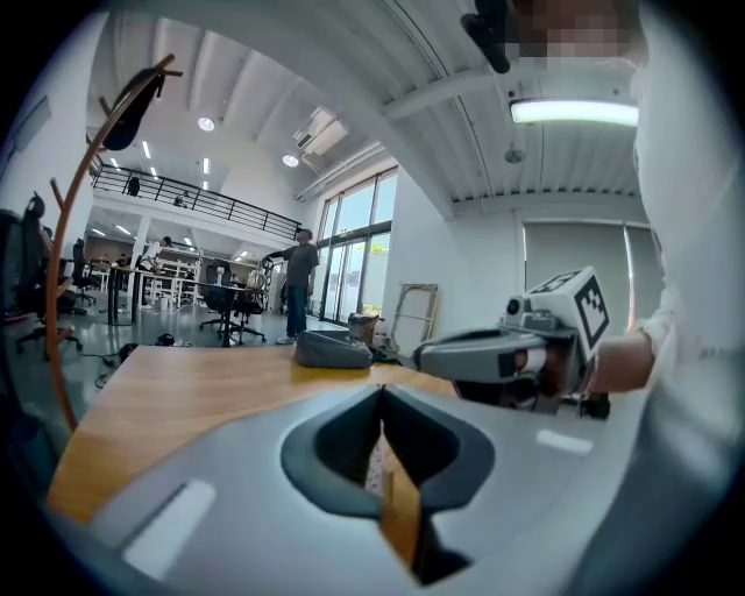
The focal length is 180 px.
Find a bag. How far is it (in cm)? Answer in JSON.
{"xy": [332, 350], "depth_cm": 64.9}
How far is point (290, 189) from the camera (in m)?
5.39
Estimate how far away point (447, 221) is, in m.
2.79
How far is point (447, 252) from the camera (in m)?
2.76
